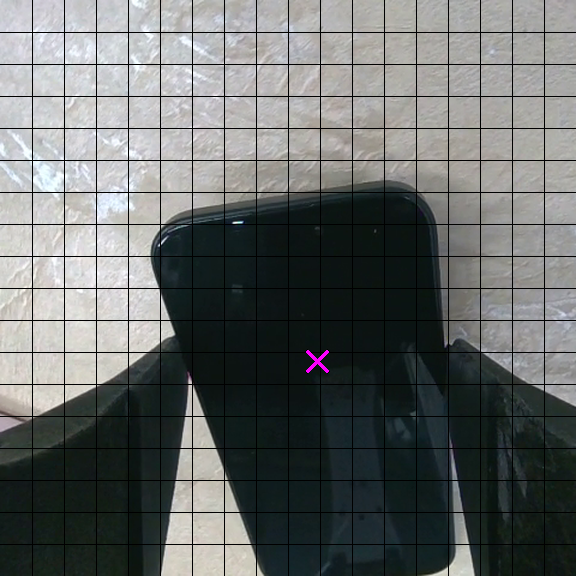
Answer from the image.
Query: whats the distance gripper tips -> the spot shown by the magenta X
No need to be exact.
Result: 0.01 meters
